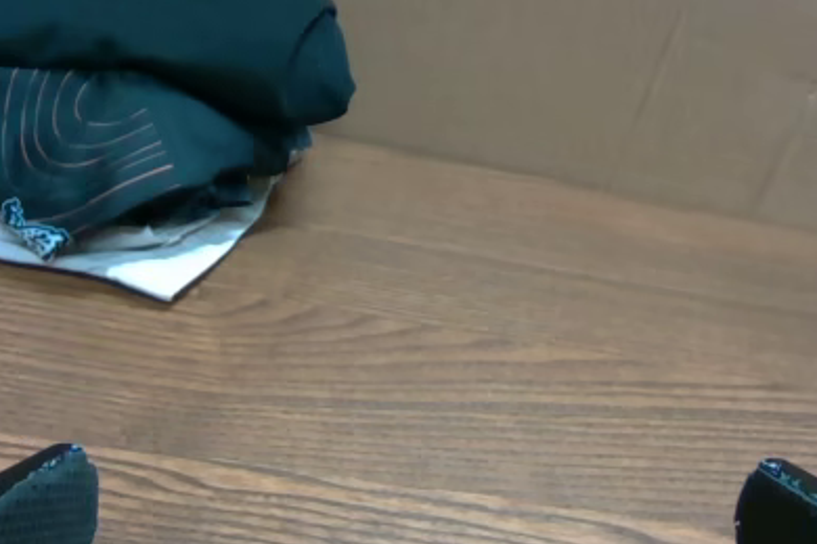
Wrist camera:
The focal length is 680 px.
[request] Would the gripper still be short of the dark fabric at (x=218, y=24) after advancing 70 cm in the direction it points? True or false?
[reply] False
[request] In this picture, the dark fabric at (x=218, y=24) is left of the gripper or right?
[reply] Left
